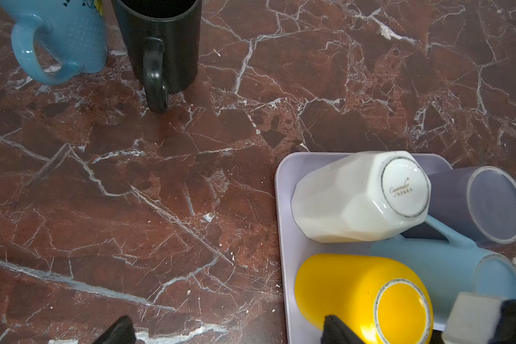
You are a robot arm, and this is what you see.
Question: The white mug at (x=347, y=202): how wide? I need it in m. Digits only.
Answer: 0.074

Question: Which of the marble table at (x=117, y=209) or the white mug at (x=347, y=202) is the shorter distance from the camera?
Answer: white mug

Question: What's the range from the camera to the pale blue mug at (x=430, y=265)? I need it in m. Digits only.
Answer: 0.217

